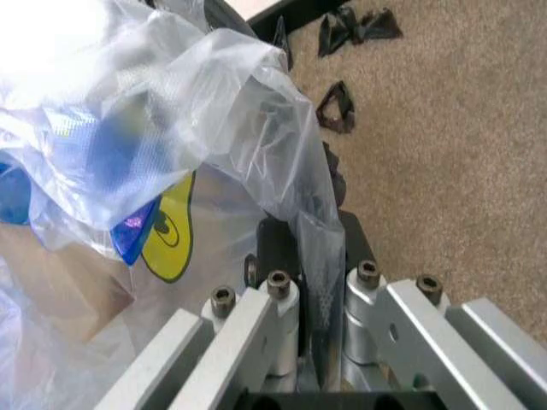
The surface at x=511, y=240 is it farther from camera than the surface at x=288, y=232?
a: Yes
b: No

a

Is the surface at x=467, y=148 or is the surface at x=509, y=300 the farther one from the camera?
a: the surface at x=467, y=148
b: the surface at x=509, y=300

a

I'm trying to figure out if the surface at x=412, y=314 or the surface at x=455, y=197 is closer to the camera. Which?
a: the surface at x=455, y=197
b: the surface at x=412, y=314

b

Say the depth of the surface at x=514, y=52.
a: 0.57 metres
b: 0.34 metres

b

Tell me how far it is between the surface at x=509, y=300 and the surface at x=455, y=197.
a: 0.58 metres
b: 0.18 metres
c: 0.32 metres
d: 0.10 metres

d

